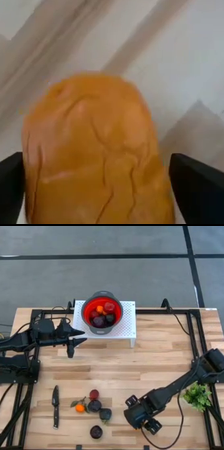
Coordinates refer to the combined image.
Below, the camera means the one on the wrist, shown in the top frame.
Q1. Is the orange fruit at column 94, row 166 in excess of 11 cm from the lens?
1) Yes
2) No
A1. 2

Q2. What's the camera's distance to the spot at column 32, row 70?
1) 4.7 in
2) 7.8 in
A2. 1

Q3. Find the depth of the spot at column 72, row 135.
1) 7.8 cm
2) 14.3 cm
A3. 1

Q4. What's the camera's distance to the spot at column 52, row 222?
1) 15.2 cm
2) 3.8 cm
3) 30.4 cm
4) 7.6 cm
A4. 4

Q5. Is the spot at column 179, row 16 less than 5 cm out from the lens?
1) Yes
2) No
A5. 2

